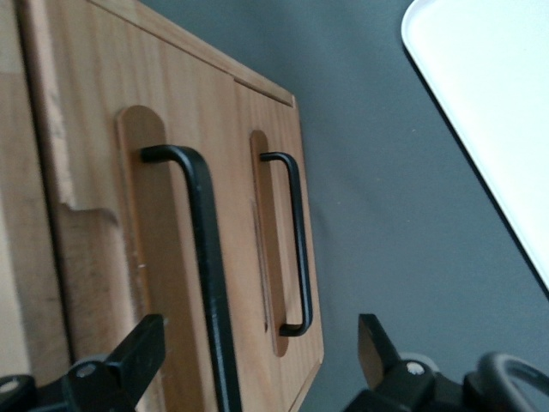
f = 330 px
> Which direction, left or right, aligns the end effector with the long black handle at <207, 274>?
left
